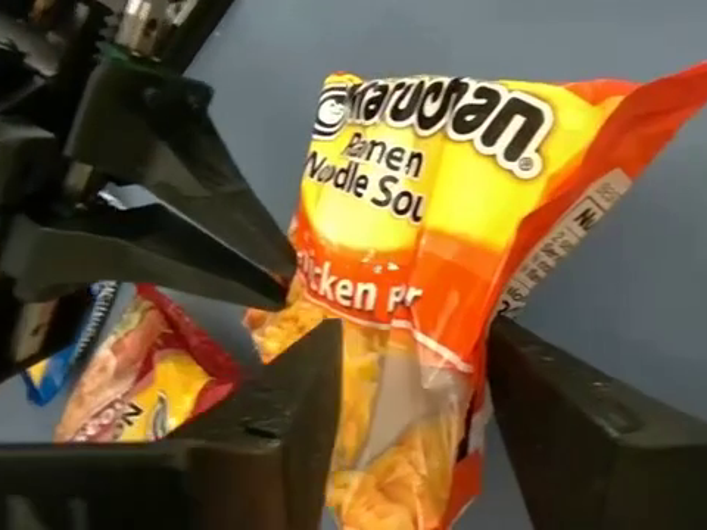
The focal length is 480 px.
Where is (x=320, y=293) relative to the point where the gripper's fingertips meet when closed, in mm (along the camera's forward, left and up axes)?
(18, 25, 11)

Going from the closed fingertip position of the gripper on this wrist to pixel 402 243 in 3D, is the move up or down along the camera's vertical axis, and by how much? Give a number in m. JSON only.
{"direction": "up", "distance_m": 0.023}

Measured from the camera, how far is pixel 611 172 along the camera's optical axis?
82 millimetres

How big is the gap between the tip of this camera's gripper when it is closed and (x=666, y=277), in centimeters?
6.6

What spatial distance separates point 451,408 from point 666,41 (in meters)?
0.130

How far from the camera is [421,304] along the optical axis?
3.73 inches

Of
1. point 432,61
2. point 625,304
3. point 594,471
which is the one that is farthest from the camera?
point 432,61

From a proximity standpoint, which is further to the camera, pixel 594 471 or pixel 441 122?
pixel 441 122

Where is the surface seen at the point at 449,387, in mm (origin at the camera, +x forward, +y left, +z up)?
(88, -18, -23)

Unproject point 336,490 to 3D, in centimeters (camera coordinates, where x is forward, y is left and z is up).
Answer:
(9.8, 0.3, -4.6)

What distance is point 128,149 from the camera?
0.141 m

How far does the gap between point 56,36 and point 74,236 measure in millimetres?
56

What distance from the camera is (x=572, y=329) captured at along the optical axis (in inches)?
5.12

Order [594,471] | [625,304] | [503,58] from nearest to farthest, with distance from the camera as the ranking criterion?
[594,471]
[625,304]
[503,58]

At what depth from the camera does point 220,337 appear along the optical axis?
0.244 m

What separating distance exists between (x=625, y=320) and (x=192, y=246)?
125 millimetres

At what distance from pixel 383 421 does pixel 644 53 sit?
135 millimetres

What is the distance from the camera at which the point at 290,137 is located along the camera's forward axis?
26.5cm

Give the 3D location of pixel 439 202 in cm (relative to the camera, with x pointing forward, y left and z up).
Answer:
(9.3, -1.7, 1.2)

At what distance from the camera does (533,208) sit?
7.9cm

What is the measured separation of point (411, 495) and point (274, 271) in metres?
0.075

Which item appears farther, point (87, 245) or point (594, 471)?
point (87, 245)

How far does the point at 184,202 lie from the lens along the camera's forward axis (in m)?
0.144

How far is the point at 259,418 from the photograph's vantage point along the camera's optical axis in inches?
2.54

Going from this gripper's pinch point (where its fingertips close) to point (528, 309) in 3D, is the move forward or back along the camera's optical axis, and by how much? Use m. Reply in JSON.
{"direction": "forward", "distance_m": 0.032}

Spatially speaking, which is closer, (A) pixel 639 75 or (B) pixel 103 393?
(A) pixel 639 75

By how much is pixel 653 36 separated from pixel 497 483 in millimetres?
141
